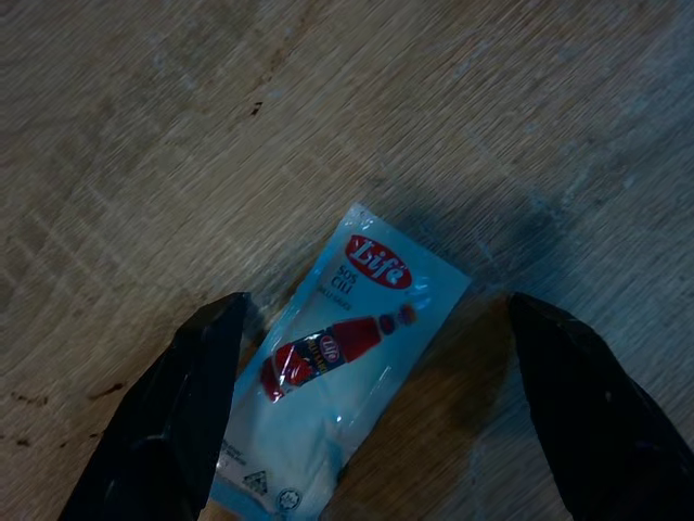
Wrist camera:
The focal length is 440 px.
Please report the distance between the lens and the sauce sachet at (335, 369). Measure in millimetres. Its depth is about 105 millimetres.
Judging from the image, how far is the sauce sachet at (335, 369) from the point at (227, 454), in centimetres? It's about 3.2 centimetres.
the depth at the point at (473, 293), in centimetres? Somewhere near 11.2 centimetres.
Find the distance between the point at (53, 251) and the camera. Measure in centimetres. It's 11.1 centimetres away.
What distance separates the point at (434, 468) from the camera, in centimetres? The point at (434, 468) sits about 10.3 centimetres away.
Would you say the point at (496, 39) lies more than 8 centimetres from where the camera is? Yes.
